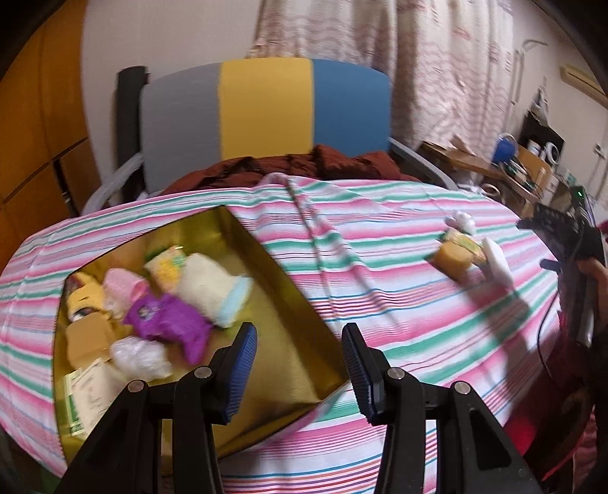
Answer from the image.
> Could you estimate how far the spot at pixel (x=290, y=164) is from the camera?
That's 809 mm.
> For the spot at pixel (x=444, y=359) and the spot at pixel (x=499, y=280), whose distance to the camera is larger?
The spot at pixel (x=499, y=280) lies farther out.
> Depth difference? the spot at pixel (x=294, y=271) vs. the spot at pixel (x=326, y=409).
About 127 mm further away.
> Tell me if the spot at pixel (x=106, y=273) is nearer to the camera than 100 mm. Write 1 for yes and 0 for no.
0
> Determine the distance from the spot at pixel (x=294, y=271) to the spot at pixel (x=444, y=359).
211 mm
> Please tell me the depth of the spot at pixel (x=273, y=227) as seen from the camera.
I'd estimate 354 mm.
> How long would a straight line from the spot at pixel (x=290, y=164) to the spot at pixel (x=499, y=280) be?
About 754 mm apart.
